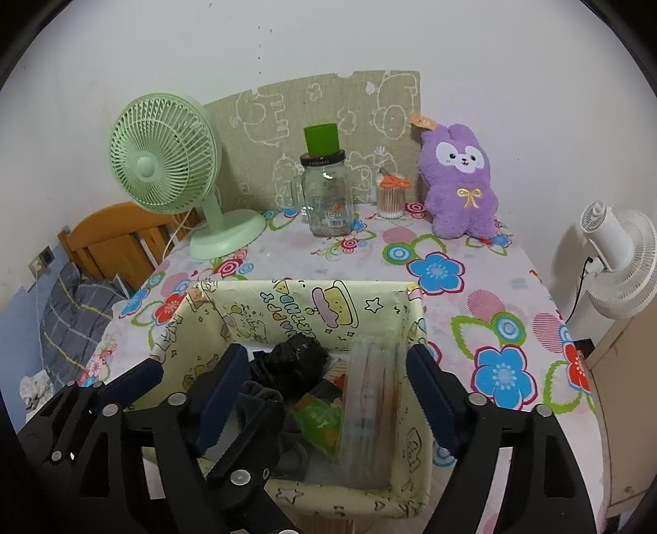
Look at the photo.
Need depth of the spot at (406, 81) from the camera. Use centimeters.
34.4
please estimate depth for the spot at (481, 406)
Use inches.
2.6
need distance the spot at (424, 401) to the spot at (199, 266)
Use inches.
17.5
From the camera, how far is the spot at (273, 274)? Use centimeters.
37.7
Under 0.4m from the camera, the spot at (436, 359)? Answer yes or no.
Yes
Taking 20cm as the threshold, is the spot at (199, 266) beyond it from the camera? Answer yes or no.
Yes
